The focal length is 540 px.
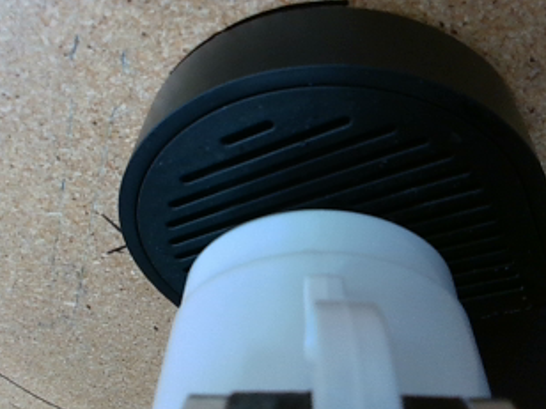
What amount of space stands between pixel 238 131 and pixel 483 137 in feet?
0.18

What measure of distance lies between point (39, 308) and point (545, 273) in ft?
0.68

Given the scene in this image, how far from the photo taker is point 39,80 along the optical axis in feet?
0.52

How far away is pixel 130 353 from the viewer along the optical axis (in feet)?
0.89

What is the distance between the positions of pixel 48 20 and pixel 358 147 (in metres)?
0.09

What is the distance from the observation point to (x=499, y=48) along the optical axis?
140 millimetres

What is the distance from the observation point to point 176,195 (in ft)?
0.48

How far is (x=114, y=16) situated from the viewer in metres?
0.14

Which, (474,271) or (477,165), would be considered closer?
(477,165)

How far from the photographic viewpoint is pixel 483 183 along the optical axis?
13.3 centimetres

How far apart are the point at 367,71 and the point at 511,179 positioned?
0.05 meters

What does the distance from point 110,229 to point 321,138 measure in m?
0.11

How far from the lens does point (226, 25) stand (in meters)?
0.14

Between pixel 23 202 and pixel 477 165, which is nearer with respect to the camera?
pixel 477 165

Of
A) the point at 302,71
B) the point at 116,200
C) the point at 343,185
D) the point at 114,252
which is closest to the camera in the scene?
the point at 302,71

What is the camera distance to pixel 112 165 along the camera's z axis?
18.1 cm

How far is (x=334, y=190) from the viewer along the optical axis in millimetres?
140

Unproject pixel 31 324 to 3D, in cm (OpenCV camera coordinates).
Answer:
(-11.4, 5.7, 26.0)

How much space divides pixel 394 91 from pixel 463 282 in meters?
0.07

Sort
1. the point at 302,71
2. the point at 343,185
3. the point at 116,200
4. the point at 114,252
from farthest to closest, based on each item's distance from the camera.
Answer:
the point at 114,252
the point at 116,200
the point at 343,185
the point at 302,71

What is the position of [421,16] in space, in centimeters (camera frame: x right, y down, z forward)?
(3.7, -4.7, 13.6)

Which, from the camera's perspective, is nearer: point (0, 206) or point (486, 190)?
point (486, 190)

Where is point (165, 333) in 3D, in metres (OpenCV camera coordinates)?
(-0.050, 0.060, 0.255)
